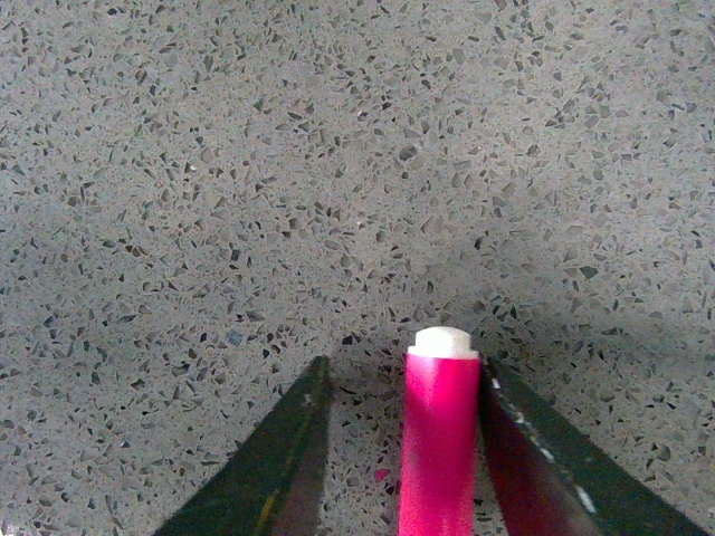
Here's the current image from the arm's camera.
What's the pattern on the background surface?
It's densely speckled with small, irregular, chip-like flecks.

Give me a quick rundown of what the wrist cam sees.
A bright pink, pen-like cylinder with a white end sits between two dark gripper fingers at the bottom of the view. Behind it is a grey speckled surface that is otherwise mostly bare.

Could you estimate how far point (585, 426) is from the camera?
10.3 cm

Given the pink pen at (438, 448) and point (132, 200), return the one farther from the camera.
Point (132, 200)

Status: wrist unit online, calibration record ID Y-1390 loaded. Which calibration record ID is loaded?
Y-1390

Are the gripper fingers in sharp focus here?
No, the fingers look blurry.

